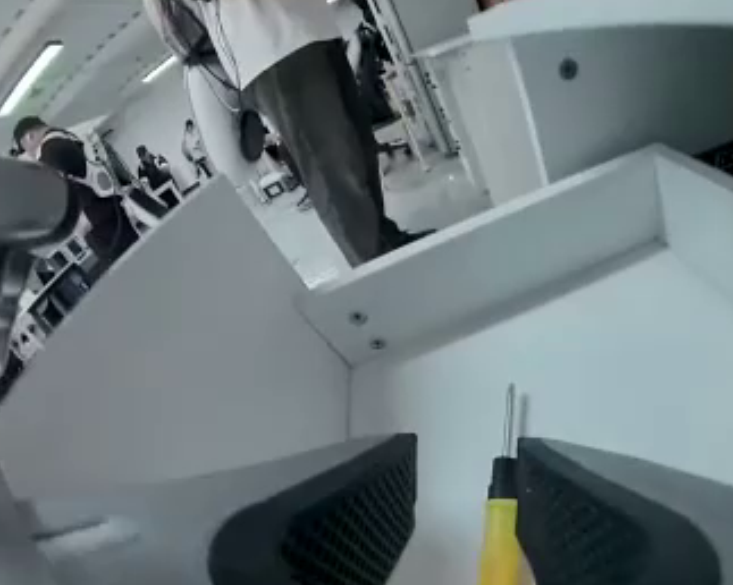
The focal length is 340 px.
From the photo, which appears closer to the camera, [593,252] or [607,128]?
[607,128]

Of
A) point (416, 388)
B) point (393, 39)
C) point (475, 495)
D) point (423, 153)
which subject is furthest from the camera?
point (423, 153)

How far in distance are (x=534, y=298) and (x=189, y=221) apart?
24.1 cm

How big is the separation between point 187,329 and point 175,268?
0.033m

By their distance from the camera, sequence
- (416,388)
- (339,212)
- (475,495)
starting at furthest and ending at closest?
(339,212), (416,388), (475,495)

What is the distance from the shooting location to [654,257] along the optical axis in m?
0.201

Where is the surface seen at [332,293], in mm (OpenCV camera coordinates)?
(-25, 1, 255)

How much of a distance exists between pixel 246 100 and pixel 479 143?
2.300 feet

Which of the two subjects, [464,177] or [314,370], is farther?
[464,177]

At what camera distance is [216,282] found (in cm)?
20.8

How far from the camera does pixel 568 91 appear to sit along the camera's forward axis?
181 millimetres

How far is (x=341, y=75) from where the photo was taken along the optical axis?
0.888 metres

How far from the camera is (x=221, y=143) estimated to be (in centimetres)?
90.5

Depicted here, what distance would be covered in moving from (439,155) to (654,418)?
8.076 ft

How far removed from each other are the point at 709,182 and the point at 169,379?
307mm

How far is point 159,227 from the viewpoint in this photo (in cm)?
18.2

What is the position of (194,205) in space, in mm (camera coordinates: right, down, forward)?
(-107, -51, 209)

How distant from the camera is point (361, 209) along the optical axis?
1059 mm

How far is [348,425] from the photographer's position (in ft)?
0.860

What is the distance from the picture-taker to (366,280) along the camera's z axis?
246 mm

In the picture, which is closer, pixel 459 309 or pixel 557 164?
pixel 557 164

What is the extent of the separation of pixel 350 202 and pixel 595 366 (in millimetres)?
929

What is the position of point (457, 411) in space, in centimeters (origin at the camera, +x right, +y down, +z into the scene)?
(5.8, 8.1, 22.1)
